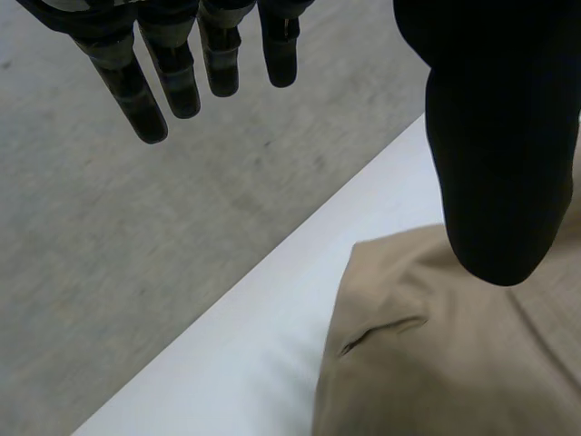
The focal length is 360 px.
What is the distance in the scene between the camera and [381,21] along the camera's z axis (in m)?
0.819

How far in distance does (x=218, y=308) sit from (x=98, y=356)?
20.3 centimetres

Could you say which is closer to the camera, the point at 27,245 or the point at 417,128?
the point at 27,245

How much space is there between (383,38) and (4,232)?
2.726 ft

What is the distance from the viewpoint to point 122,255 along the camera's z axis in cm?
58.8

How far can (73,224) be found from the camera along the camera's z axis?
0.559m

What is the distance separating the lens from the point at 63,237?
0.553 meters

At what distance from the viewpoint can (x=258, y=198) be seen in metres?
0.691

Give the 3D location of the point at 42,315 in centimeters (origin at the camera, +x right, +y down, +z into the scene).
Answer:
(-38.2, 14.5, 54.2)

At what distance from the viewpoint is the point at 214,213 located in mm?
655

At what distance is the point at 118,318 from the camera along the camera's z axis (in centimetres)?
58.6

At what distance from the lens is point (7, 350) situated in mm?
524

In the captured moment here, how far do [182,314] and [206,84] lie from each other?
41.6 centimetres

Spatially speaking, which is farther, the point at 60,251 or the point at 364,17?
the point at 364,17

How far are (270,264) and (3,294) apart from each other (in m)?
0.407

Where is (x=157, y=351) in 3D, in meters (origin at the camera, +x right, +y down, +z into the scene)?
(-0.230, 0.224, 0.609)

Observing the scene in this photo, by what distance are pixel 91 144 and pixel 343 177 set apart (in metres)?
0.481

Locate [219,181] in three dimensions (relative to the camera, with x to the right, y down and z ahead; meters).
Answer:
(-0.133, -0.074, 0.659)

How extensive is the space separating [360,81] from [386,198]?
1.178 ft

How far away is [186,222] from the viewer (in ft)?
2.079

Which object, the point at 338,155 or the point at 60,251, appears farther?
the point at 338,155
